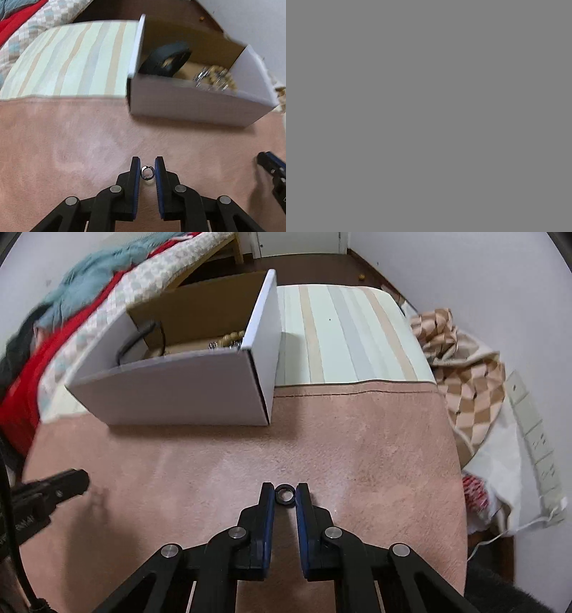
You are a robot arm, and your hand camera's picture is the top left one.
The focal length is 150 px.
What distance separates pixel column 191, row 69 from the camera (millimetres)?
About 222 millimetres
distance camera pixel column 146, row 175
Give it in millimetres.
About 135 millimetres
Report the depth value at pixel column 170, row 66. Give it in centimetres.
About 17.3 centimetres
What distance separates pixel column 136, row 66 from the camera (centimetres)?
About 13.0 centimetres
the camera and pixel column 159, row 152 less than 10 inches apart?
Yes
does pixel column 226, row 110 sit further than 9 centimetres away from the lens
Yes
